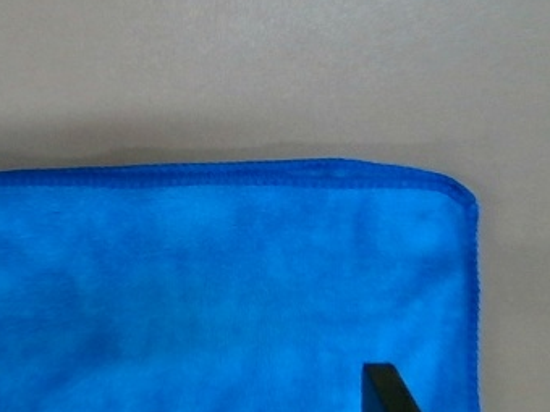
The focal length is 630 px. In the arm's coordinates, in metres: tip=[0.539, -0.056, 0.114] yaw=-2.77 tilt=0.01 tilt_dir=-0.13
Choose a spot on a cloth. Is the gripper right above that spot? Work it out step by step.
Cloth: pixel (177, 320)
Spot straight below the gripper: (194, 260)
Offset right in the picture: about -0.008 m
Offset up in the picture: about -0.027 m
Picture right, in the arm's axes = (cos(yaw), sin(yaw)) = (cos(-2.77), sin(-2.77)) = (-0.932, -0.363)
Picture up, in the arm's axes = (-sin(yaw), cos(yaw)) = (0.363, -0.932)
Move = offset right * picture right + offset up * picture up = -0.008 * (-0.932, -0.363) + (-0.027) * (0.363, -0.932) = (-0.002, 0.028) m
Target = tip + move = (0.539, -0.056) + (-0.002, 0.028) = (0.537, -0.028) m
Length of the move = sqrt((-0.002)^2 + 0.028^2) = 0.028 m
Lined up (within 0.02 m)? 0.028 >= 0.02, so no
